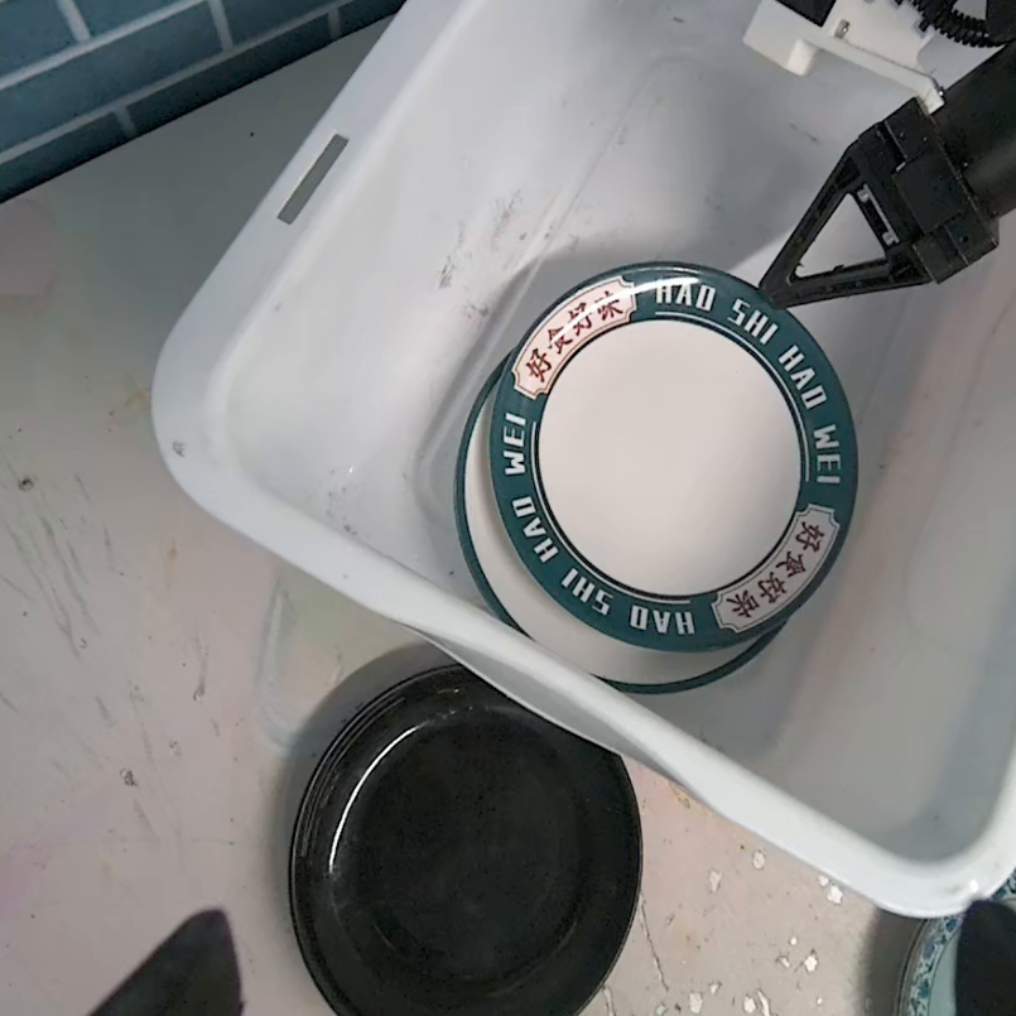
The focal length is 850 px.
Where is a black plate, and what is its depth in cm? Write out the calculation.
Pixel: (468, 817)
Endpoints: (305, 793), (611, 967)
Size in the image = √((611 - 305)² + (967 - 793)²) = 352 px
Actual size ≈ 14.8 cm
Distance from the camera = focal length · actual size / size in the image = 850 · 14.8 / 352 = 35.7 cm
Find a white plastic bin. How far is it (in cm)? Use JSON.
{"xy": [562, 128], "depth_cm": 46.8}
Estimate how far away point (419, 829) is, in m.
0.371
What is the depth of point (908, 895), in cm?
26.6
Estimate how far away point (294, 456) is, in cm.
33.3
